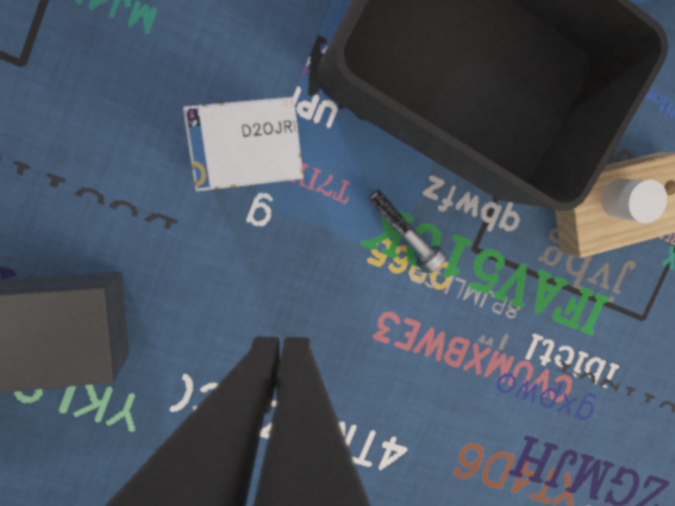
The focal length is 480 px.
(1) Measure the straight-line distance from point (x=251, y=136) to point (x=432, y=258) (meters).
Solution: around 0.12 m
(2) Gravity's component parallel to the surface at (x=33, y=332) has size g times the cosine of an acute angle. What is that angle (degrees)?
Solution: around 90°
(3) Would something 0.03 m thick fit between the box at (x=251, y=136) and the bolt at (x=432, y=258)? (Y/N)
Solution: Y
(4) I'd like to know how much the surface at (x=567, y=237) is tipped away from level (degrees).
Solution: around 90°
